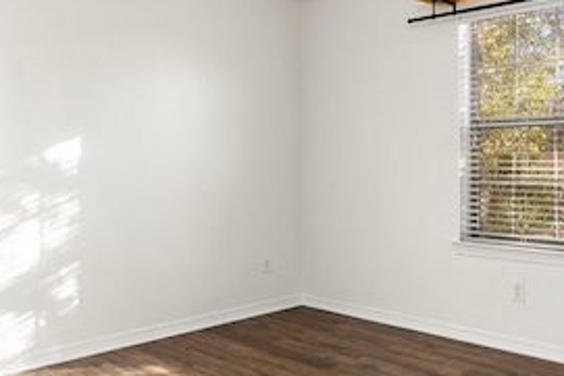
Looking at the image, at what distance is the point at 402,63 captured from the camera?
467 cm

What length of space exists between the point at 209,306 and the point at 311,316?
0.82 m

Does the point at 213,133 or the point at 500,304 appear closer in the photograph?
the point at 500,304

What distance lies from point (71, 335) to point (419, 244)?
243 centimetres

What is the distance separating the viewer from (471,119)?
433 cm

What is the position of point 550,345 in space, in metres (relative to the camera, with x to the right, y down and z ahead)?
(1.68, 0.98, 3.89)

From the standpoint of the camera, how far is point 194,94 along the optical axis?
4.78 meters

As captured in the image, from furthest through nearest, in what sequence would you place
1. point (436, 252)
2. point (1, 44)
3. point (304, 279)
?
point (304, 279) > point (436, 252) > point (1, 44)

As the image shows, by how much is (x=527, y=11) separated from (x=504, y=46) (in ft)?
0.92

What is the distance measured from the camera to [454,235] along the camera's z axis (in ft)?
14.4

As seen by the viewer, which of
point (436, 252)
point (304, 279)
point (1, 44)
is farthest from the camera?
point (304, 279)

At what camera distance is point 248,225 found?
5.17m

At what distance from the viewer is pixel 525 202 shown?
4.04m

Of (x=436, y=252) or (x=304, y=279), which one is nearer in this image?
(x=436, y=252)

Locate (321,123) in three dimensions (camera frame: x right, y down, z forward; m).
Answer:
(0.35, -0.55, 5.34)

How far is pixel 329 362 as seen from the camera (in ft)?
13.0

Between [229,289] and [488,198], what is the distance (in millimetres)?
2109

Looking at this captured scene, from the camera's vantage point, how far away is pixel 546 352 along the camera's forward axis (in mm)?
3905

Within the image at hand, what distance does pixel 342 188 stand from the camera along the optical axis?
204 inches

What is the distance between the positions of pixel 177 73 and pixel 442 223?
2.20 m

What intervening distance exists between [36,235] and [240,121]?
1772 millimetres

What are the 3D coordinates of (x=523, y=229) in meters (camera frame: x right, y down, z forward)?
(1.59, 0.27, 4.06)

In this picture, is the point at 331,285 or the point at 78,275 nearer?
the point at 78,275
